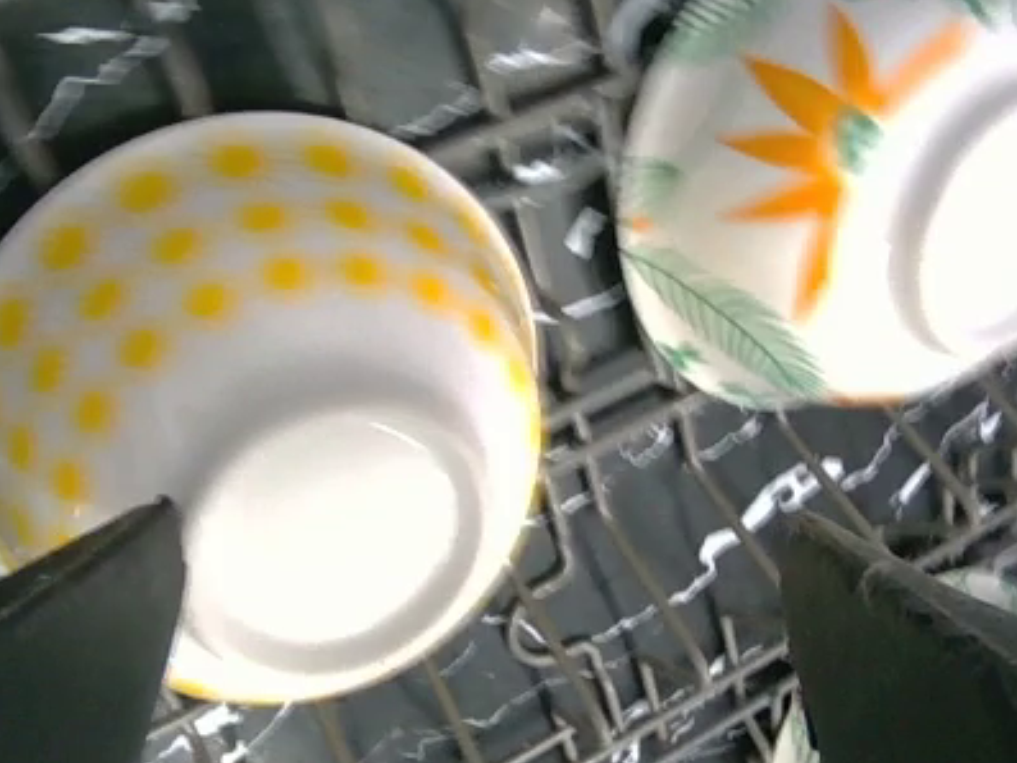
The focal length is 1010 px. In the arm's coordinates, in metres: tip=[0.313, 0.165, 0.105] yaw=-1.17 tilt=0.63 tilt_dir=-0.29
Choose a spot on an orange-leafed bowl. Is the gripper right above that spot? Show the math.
Orange-leafed bowl: pixel (869, 162)
Where the gripper would land: (431, 471)
Error right in the image ≈ 0.094 m
Error up in the image ≈ 0.043 m
Image right, in the arm's axes = (cos(yaw), sin(yaw)) = (cos(-1.17), sin(-1.17)) = (0.390, -0.921)
Image up, in the arm's axes = (-sin(yaw), cos(yaw)) = (0.921, 0.390)
Move = error right × image right + error up × image up = 0.094 × (0.390, -0.921) + 0.043 × (0.921, 0.390) = (0.076, -0.070) m
Goal = tip + move = (0.313, 0.165) + (0.076, -0.070) = (0.389, 0.095) m
Length of the move = √(0.076² + (-0.070)²) = 0.103 m
Lined up (within 0.02 m)? 0.103 ≥ 0.02, so no
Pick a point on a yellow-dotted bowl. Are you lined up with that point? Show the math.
Yellow-dotted bowl: pixel (242, 405)
Where the gripper would land: (431, 471)
Error right in the image ≈ -0.029 m
Error up in the image ≈ 0.014 m
Image right, in the arm's axes = (cos(yaw), sin(yaw)) = (cos(-1.17), sin(-1.17)) = (0.390, -0.921)
Image up, in the arm's axes = (-sin(yaw), cos(yaw)) = (0.921, 0.390)
Move = error right × image right + error up × image up = -0.029 × (0.390, -0.921) + 0.014 × (0.921, 0.390) = (0.002, 0.032) m
Goal = tip + move = (0.313, 0.165) + (0.002, 0.032) = (0.315, 0.197) m
Length of the move = √(0.002² + 0.032²) = 0.032 m
Lined up (within 0.02 m)? 0.032 ≥ 0.02, so no
